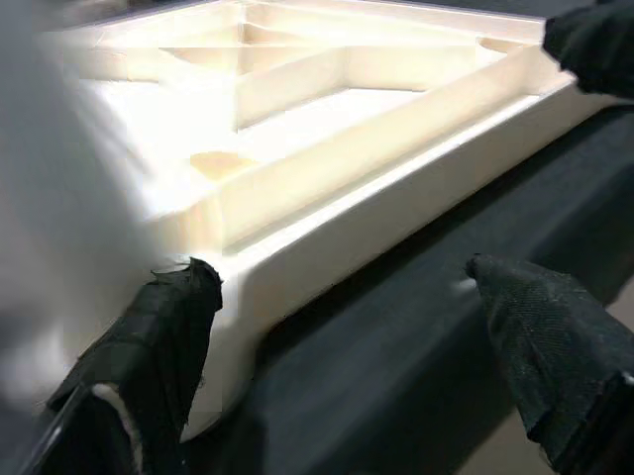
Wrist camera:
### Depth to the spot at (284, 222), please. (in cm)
Looks like 15.5 cm.

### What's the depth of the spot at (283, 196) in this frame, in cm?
That's 15.1 cm.

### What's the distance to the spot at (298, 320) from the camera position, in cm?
About 15.7 cm.

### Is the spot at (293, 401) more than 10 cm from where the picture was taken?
yes

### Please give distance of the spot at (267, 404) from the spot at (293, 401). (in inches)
About 0.4 in, straight-line.

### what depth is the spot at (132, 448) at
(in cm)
About 6.3 cm.

